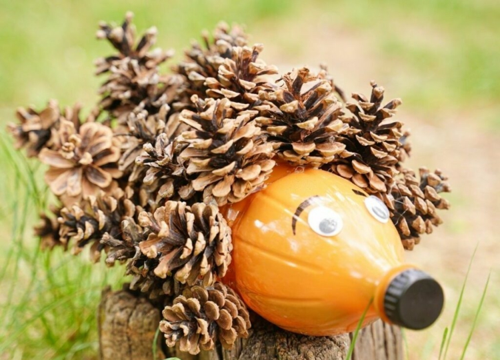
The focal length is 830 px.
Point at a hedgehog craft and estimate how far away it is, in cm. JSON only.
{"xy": [239, 190], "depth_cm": 45.4}
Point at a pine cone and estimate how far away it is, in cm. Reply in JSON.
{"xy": [370, 143], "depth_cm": 47.9}
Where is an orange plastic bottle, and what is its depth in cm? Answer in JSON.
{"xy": [325, 257], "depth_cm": 44.2}
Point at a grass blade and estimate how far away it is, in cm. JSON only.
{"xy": [459, 305], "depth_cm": 46.7}
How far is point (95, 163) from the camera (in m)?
0.54
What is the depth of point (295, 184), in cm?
46.5
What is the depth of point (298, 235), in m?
0.45
